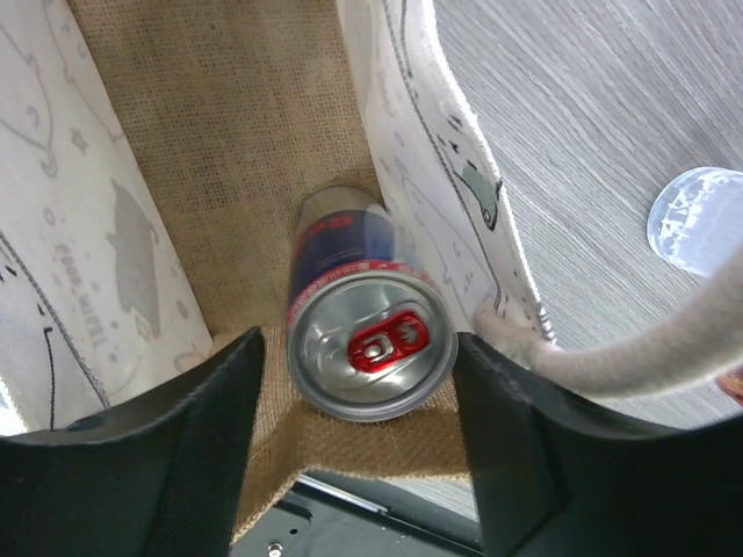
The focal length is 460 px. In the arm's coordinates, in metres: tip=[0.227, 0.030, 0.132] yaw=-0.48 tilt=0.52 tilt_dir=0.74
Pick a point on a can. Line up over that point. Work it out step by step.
Can: at (373, 345)
Where the gripper would land: (362, 336)
Error right in the picture ~ 0.000 m
Error up in the picture ~ 0.007 m
Picture right, in the arm's axes = (cos(yaw), sin(yaw)) = (cos(-0.48), sin(-0.48)) = (0.887, -0.462)
Picture up, in the arm's axes = (-sin(yaw), cos(yaw)) = (0.462, 0.887)
Move = error right * picture right + error up * picture up = 0.000 * (0.887, -0.462) + 0.007 * (0.462, 0.887) = (0.003, 0.006) m
New position = tip + move = (0.227, 0.030) + (0.003, 0.006) = (0.230, 0.036) m
Distance to move = sqrt(0.003**2 + 0.006**2) = 0.007 m
Lined up already (within 0.02 m)? 0.007 < 0.02, so yes
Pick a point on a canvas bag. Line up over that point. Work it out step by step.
Canvas bag: at (238, 107)
Where the gripper would land: (362, 336)
Error right in the picture ~ -0.040 m
Error up in the picture ~ 0.067 m
Picture right, in the arm's axes = (cos(yaw), sin(yaw)) = (cos(-0.48), sin(-0.48)) = (0.887, -0.462)
Picture up, in the arm's axes = (-sin(yaw), cos(yaw)) = (0.462, 0.887)
Move = error right * picture right + error up * picture up = -0.040 * (0.887, -0.462) + 0.067 * (0.462, 0.887) = (-0.005, 0.078) m
New position = tip + move = (0.227, 0.030) + (-0.005, 0.078) = (0.222, 0.108) m
Distance to move = sqrt((-0.005)**2 + 0.078**2) = 0.078 m
Lined up already (within 0.02 m)? 0.078 >= 0.02, so no
